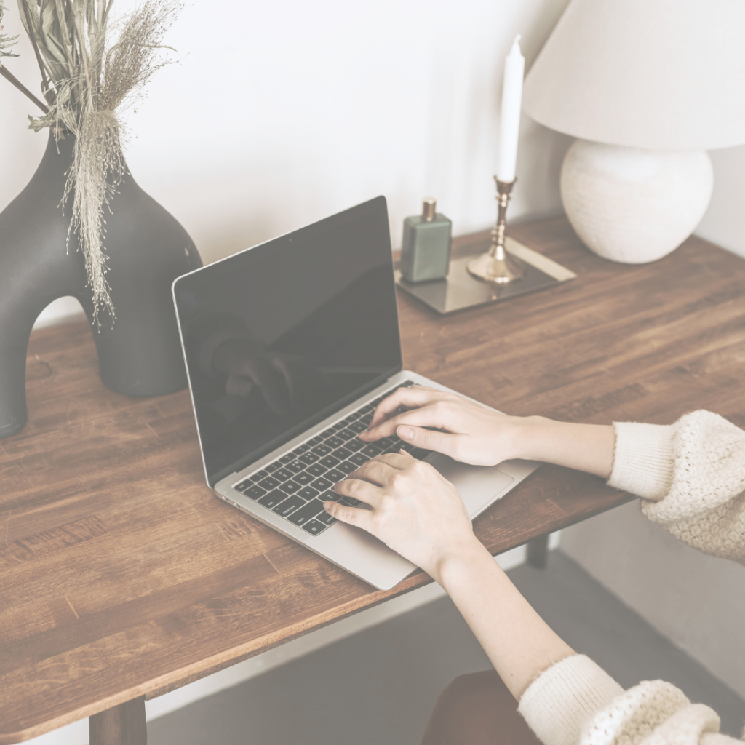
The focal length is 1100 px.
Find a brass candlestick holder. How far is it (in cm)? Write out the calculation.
Pixel: (498, 252)
Edge pixels: (495, 281), (504, 181)
Size in the image = √((504 - 495)² + (281 - 181)²) = 100 px
True size ≈ 13.2 cm
Distance = focal length · true size / size in the image = 1100 · 13.2 / 100 = 145.2 cm
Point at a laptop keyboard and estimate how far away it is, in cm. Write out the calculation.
Pixel: (321, 469)
Edge pixels: (263, 506), (412, 384)
Size in the image = √((412 - 263)² + (506 - 384)²) = 193 px
True size ≈ 19.3 cm
Distance = focal length · true size / size in the image = 1100 · 19.3 / 193 = 110.0 cm
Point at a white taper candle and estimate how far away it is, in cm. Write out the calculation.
Pixel: (510, 112)
Edge pixels: (506, 180), (518, 34)
Size in the image = √((518 - 506)² + (180 - 34)²) = 146 px
True size ≈ 17.8 cm
Distance = focal length · true size / size in the image = 1100 · 17.8 / 146 = 134.1 cm
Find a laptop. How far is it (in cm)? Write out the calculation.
Pixel: (306, 381)
Edge pixels: (268, 241), (360, 578)
Size in the image = √((360 - 268)² + (578 - 241)²) = 349 px
True size ≈ 35.3 cm
Distance = focal length · true size / size in the image = 1100 · 35.3 / 349 = 111.3 cm
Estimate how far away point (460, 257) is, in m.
1.486
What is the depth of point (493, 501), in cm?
107.7
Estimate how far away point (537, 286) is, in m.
1.420
